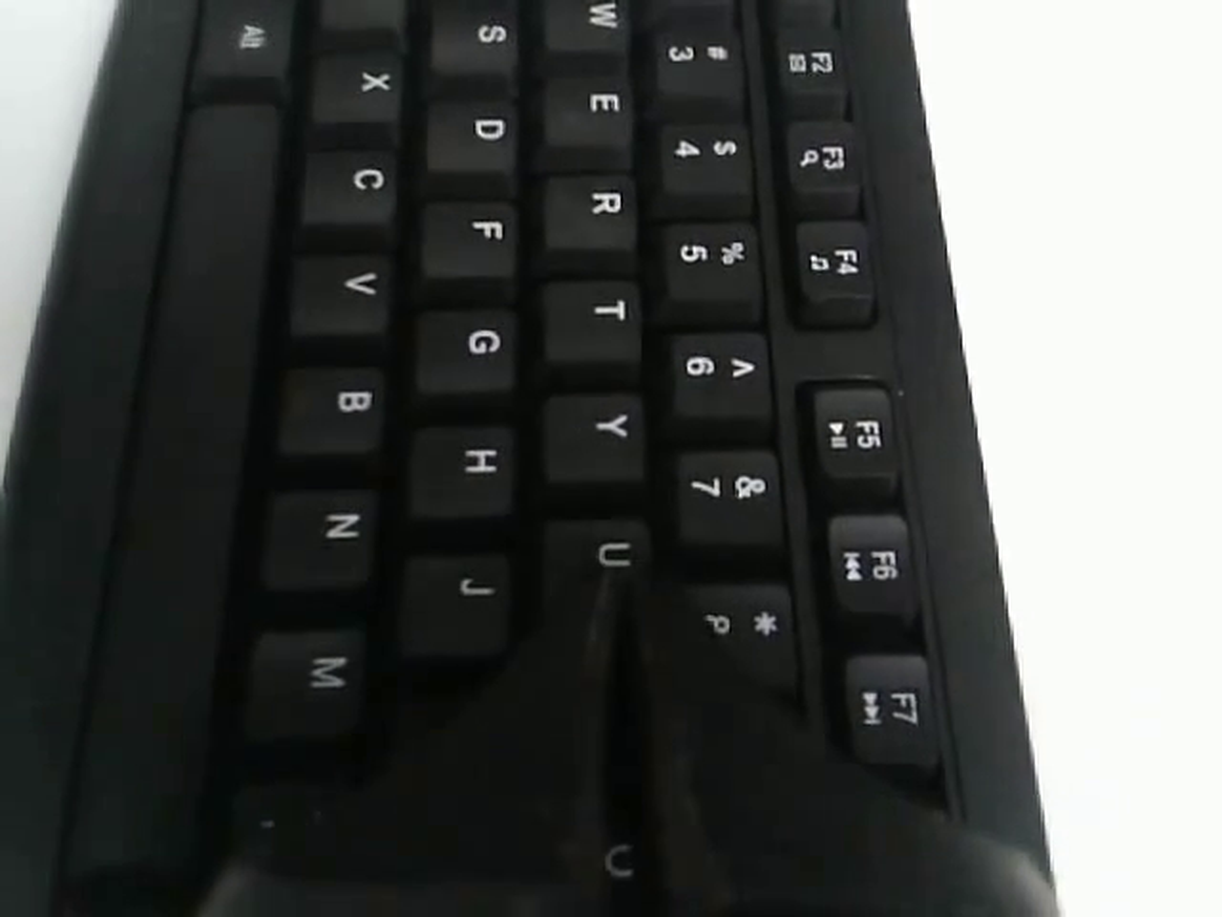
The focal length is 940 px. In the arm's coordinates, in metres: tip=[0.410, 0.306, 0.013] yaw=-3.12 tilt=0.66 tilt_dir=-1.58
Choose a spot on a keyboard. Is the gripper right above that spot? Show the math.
Keyboard: pixel (455, 310)
Spot straight below the gripper: (619, 684)
Gap right in the image ~ -0.026 m
Gap up in the image ~ 0.056 m
Image right, in the arm's axes = (cos(yaw), sin(yaw)) = (cos(-3.12), sin(-3.12)) = (-1.000, -0.022)
Image up, in the arm's axes = (-sin(yaw), cos(yaw)) = (0.022, -1.000)
Move = gap right * image right + gap up * image up = -0.026 * (-1.000, -0.022) + 0.056 * (0.022, -1.000) = (0.027, -0.055) m
New position = tip + move = (0.410, 0.306) + (0.027, -0.055) = (0.437, 0.251) m
Distance to move = sqrt(0.027**2 + (-0.055)**2) = 0.061 m
Lined up (within 0.02 m)? 0.061 >= 0.02, so no
